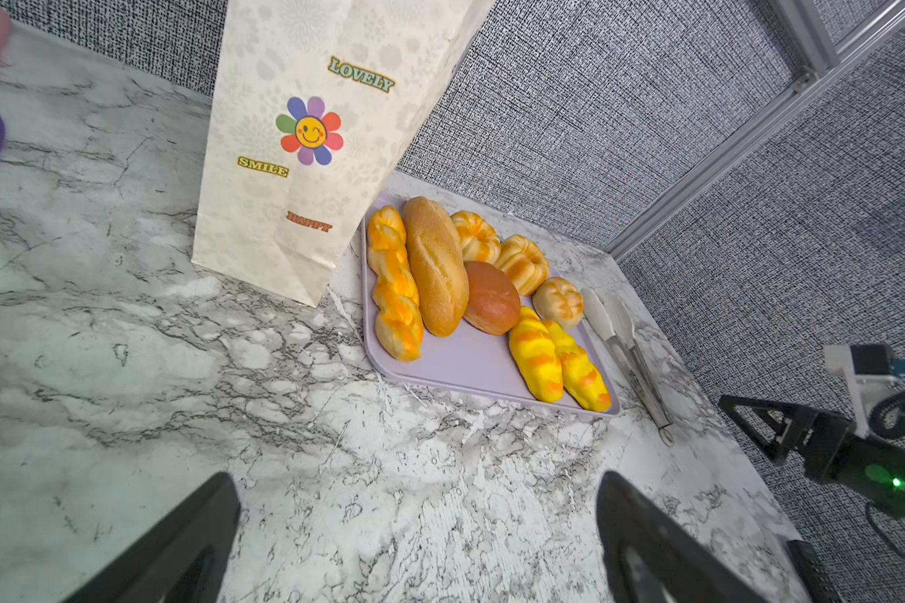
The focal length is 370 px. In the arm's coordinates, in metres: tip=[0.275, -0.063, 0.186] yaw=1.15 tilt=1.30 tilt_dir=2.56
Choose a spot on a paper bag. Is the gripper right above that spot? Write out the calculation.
Paper bag: at (348, 31)
Going straight down, the gripper lands at: (248, 599)
Offset right in the image ≈ -0.055 m (measured in the arm's xy plane; from this camera angle, the point appears right of the landing spot)
Offset up in the image ≈ 0.200 m
Image right, in the arm's axes = (cos(yaw), sin(yaw)) = (cos(1.15), sin(1.15)) = (0.408, 0.913)
Image up, in the arm's axes = (-sin(yaw), cos(yaw)) = (-0.913, 0.408)
Move = offset right × image right + offset up × image up = -0.055 × (0.408, 0.913) + 0.200 × (-0.913, 0.408) = (-0.205, 0.031) m
Target = tip + move = (0.275, -0.063) + (-0.205, 0.031) = (0.070, -0.032) m
Distance to move = √((-0.205)² + 0.031²) = 0.207 m
Lined up (within 0.02 m)? 0.207 ≥ 0.02, so no
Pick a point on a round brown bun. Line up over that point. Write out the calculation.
Round brown bun: at (493, 306)
Going straight down, the gripper lands at: (248, 599)
Offset right in the image ≈ 0.197 m
Offset up in the image ≈ 0.260 m
Image right, in the arm's axes = (cos(yaw), sin(yaw)) = (cos(1.15), sin(1.15)) = (0.408, 0.913)
Image up, in the arm's axes = (-sin(yaw), cos(yaw)) = (-0.913, 0.408)
Move = offset right × image right + offset up × image up = 0.197 × (0.408, 0.913) + 0.260 × (-0.913, 0.408) = (-0.157, 0.286) m
Target = tip + move = (0.275, -0.063) + (-0.157, 0.286) = (0.118, 0.223) m
Distance to move = √((-0.157)² + 0.286²) = 0.326 m
Already lined up (within 0.02 m)? 0.326 ≥ 0.02, so no
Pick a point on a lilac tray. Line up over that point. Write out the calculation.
Lilac tray: at (465, 363)
Going straight down, the gripper lands at: (248, 599)
Offset right in the image ≈ 0.172 m
Offset up in the image ≈ 0.199 m
Image right, in the arm's axes = (cos(yaw), sin(yaw)) = (cos(1.15), sin(1.15)) = (0.408, 0.913)
Image up, in the arm's axes = (-sin(yaw), cos(yaw)) = (-0.913, 0.408)
Move = offset right × image right + offset up × image up = 0.172 × (0.408, 0.913) + 0.199 × (-0.913, 0.408) = (-0.112, 0.238) m
Target = tip + move = (0.275, -0.063) + (-0.112, 0.238) = (0.163, 0.175) m
Distance to move = √((-0.112)² + 0.238²) = 0.263 m
Already lined up (within 0.02 m)? 0.263 ≥ 0.02, so no
